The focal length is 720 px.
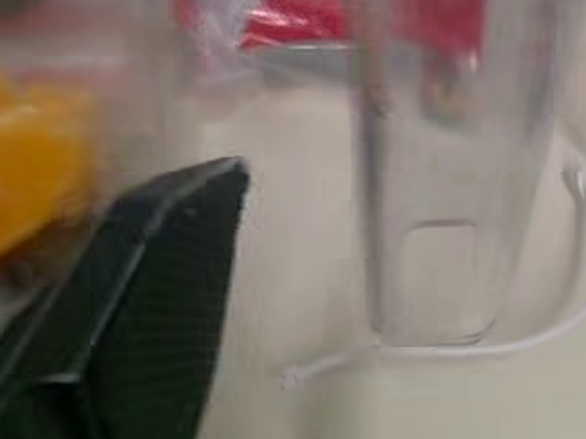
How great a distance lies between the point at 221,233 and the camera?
0.306 ft

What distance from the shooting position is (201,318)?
85mm

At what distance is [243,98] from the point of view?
418 millimetres

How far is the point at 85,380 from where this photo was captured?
60mm

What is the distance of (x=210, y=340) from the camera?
0.09 meters

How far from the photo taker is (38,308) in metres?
0.07

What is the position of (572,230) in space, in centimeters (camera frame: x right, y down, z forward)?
(13.3, 0.5, 32.9)

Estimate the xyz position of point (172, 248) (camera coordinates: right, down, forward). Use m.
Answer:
(-0.012, 0.003, 0.076)

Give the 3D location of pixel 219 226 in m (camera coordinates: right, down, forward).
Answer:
(-0.009, 0.001, 0.092)

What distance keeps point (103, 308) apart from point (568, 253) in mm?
292

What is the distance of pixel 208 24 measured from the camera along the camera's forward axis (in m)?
0.42

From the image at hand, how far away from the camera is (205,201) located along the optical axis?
8.6 centimetres

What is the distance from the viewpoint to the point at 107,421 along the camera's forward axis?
0.06m
